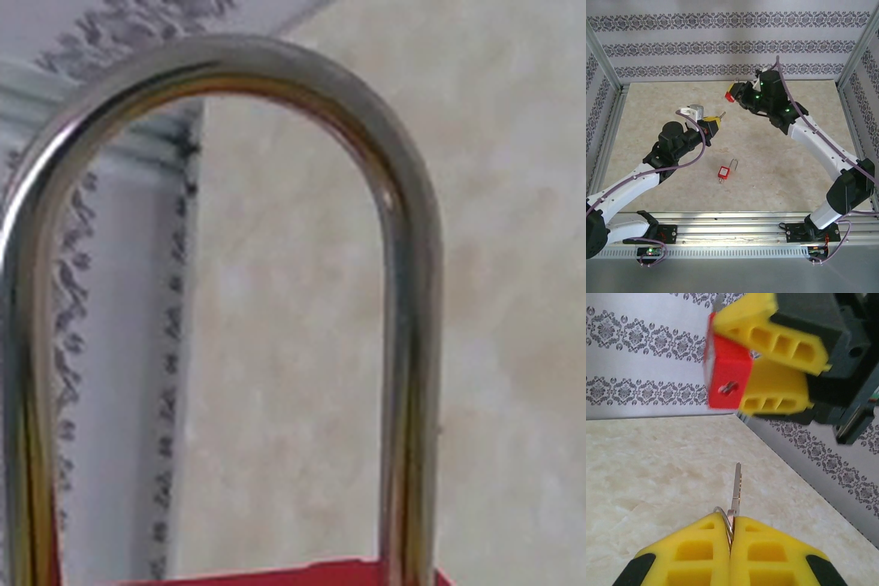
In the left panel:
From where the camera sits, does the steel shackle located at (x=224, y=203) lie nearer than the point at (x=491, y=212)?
No.
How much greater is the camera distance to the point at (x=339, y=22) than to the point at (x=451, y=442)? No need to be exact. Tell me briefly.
The front-to-back separation from the point at (x=451, y=442) back to the point at (x=339, y=22) is 14 cm.
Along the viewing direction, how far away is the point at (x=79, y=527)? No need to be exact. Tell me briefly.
The distance from the camera to the point at (x=79, y=527) is 77 cm.
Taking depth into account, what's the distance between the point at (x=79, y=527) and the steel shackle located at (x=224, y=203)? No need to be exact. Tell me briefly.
Going straight from the point at (x=79, y=527) to the steel shackle located at (x=224, y=203) covers 23 cm.
